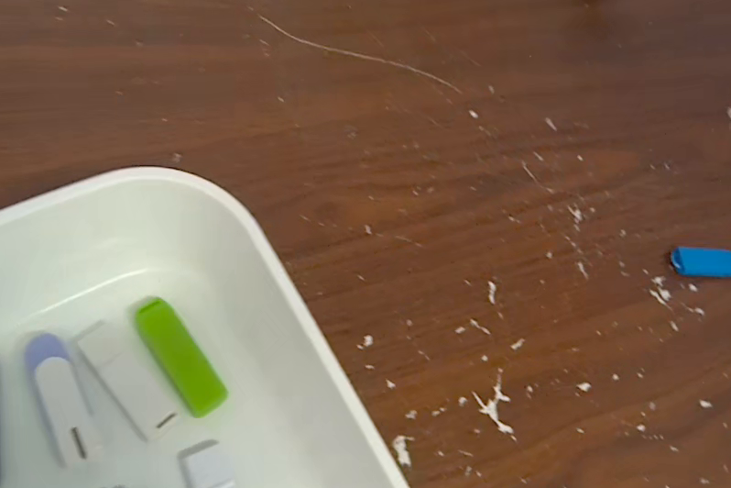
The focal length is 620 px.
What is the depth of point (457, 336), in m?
0.339
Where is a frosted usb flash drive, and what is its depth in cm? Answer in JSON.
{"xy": [105, 348], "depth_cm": 29.0}
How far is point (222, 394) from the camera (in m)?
0.290
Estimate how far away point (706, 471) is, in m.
0.344
